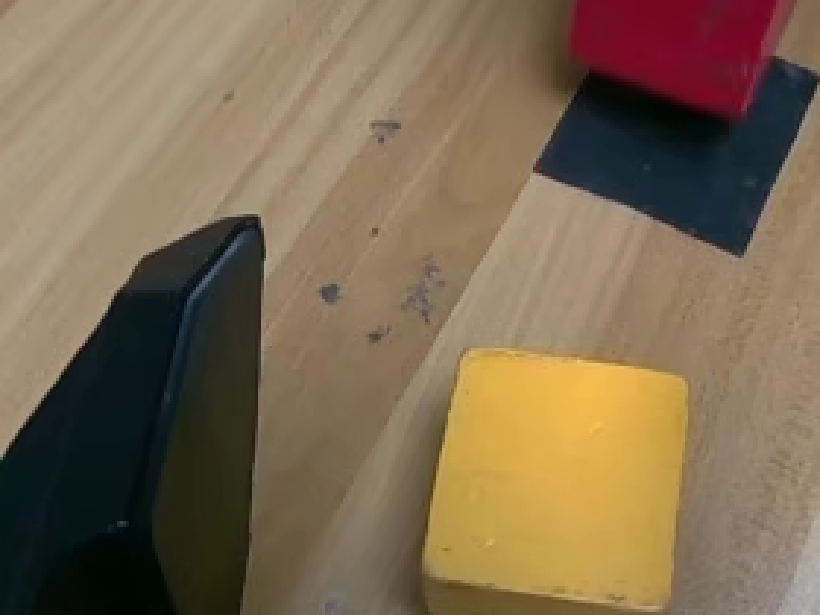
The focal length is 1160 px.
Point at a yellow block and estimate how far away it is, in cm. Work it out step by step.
Position in the image: (557, 490)
Opposite edges: (433, 482), (676, 517)
Size in the image = √((676 − 433)² + (517 − 482)²) = 246 px
Physical size ≈ 3.8 cm
Depth = focal length × physical size / size in the image = 1160 × 3.8 / 246 = 17.9 cm
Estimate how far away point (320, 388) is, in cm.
23.2
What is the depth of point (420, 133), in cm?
26.5
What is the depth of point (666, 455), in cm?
18.3
